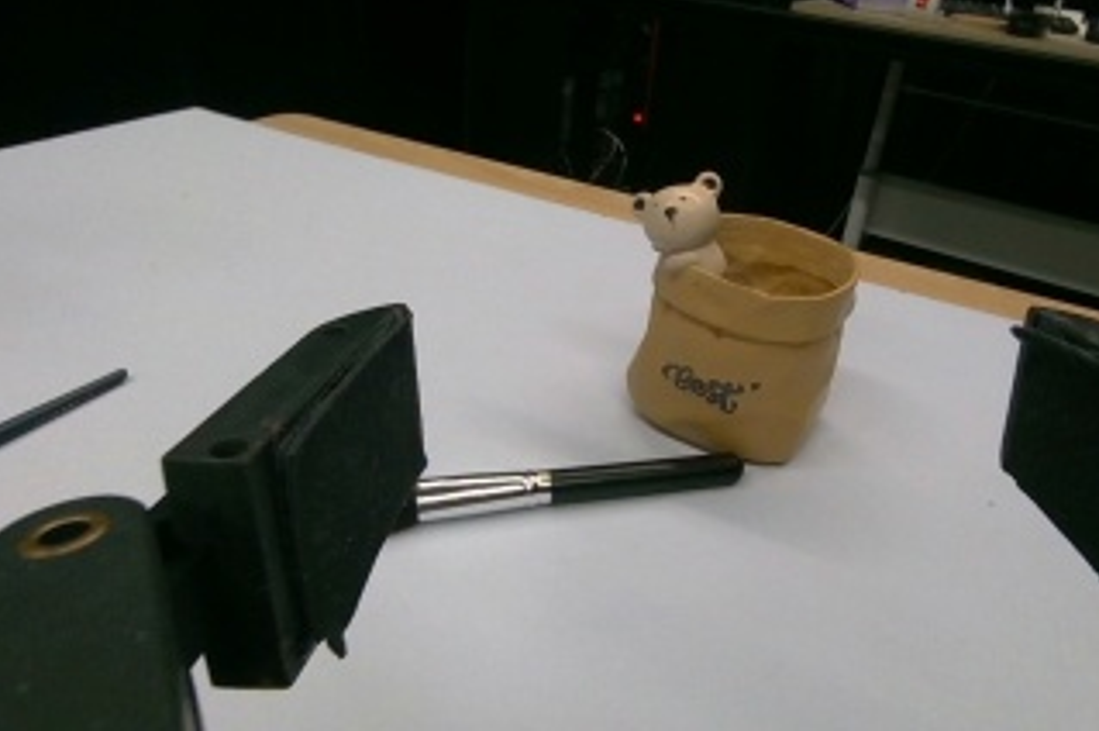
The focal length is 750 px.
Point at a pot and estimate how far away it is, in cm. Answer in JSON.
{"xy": [745, 363], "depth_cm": 27.3}
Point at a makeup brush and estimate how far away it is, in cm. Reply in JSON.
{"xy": [608, 477], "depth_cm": 27.0}
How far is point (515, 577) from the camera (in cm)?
24.1
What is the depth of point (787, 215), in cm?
194.6
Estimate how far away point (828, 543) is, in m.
0.265
